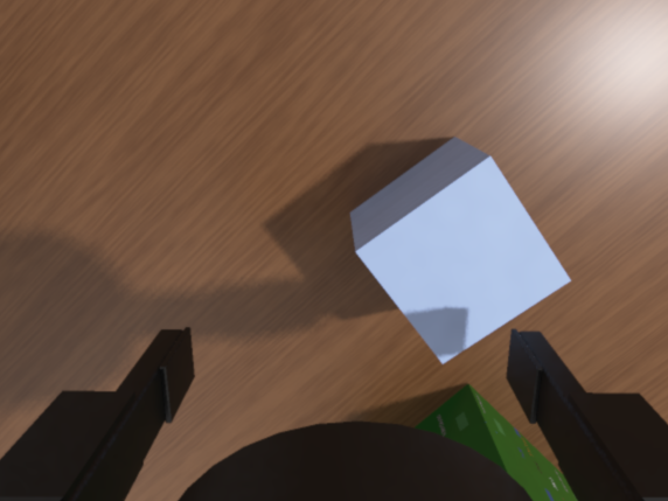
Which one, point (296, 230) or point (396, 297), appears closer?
point (396, 297)

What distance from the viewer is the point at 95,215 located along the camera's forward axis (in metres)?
0.244

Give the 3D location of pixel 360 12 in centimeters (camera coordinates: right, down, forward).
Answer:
(1.0, -9.3, 21.9)

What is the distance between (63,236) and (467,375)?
19.6 centimetres

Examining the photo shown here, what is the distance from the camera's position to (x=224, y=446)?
28.1cm

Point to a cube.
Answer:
(454, 248)

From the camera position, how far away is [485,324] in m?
0.200

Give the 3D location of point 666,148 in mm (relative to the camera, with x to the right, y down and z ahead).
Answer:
(143, -44, 236)

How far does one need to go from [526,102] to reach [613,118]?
0.039 metres

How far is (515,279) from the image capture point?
195 mm

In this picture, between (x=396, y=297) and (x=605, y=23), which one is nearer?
(x=396, y=297)

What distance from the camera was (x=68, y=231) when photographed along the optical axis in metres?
0.246

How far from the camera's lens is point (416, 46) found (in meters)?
0.223

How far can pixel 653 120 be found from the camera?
232mm

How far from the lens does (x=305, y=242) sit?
248 millimetres

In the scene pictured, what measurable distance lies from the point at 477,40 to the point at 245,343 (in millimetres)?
167

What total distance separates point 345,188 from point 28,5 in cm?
14.0
